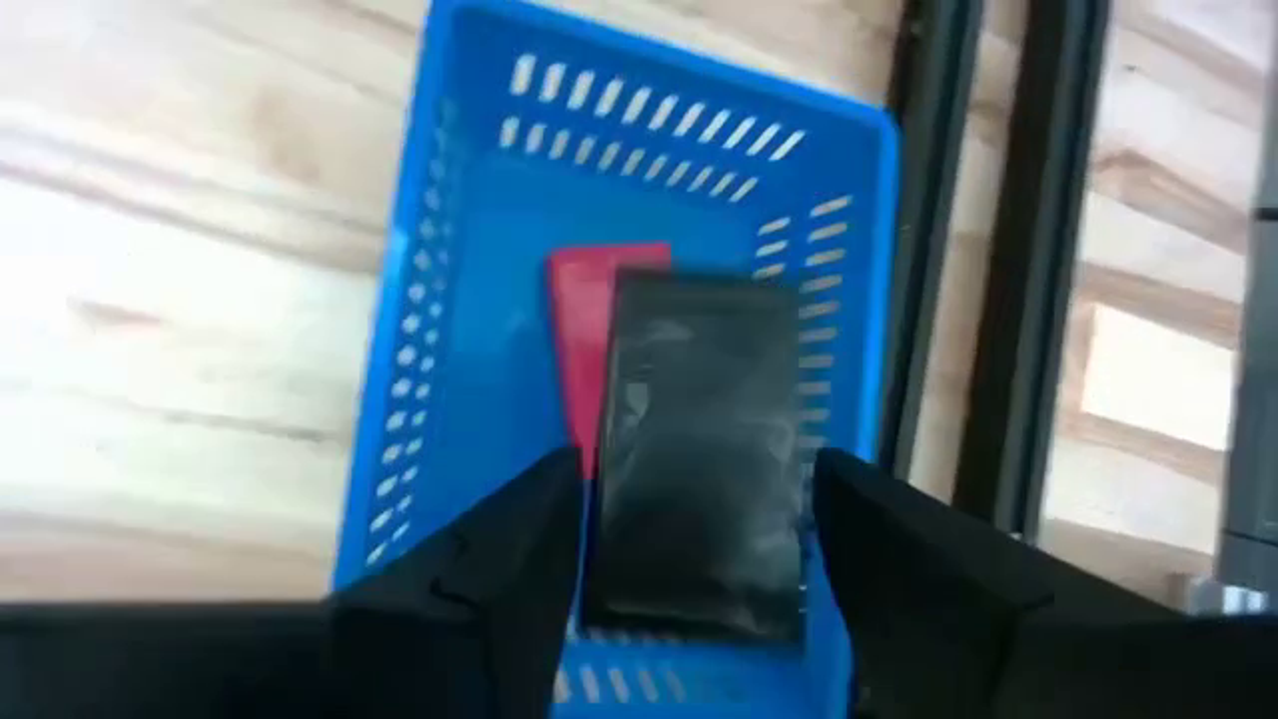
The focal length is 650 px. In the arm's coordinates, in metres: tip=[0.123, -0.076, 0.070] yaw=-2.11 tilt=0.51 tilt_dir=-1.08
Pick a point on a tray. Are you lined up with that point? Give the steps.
Tray: pixel (450, 300)
Spot straight below the gripper: (589, 443)
Offset right in the image ≈ -0.042 m
Offset up in the image ≈ 0.041 m
Image right, in the arm's axes = (cos(yaw), sin(yaw)) = (cos(-2.11), sin(-2.11)) = (-0.513, -0.858)
Image up, in the arm's axes = (-sin(yaw), cos(yaw)) = (0.858, -0.513)
Move = offset right × image right + offset up × image up = -0.042 × (-0.513, -0.858) + 0.041 × (0.858, -0.513) = (0.057, 0.015) m
Target = tip + move = (0.123, -0.076) + (0.057, 0.015) = (0.180, -0.061) m
Length of the move = √(0.057² + 0.015²) = 0.059 m
Lined up (within 0.02 m)? 0.059 ≥ 0.02, so no
